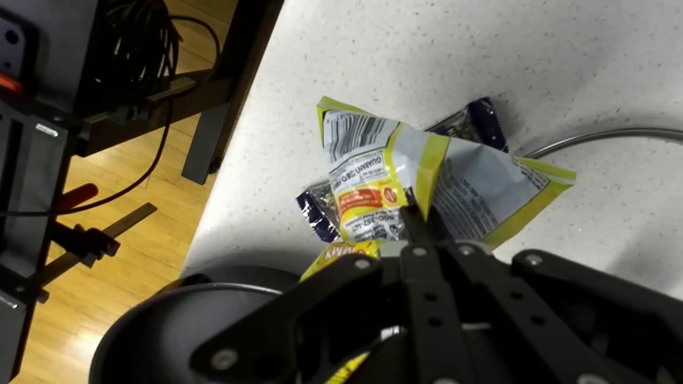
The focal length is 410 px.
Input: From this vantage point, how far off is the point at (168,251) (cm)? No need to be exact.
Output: 140 centimetres
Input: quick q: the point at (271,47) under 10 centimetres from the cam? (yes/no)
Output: no
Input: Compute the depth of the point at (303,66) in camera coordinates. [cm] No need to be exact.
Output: 31 centimetres
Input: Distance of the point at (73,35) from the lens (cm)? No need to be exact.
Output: 36 centimetres
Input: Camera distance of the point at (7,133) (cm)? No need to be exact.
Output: 39 centimetres
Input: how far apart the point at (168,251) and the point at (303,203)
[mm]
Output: 1220 millimetres
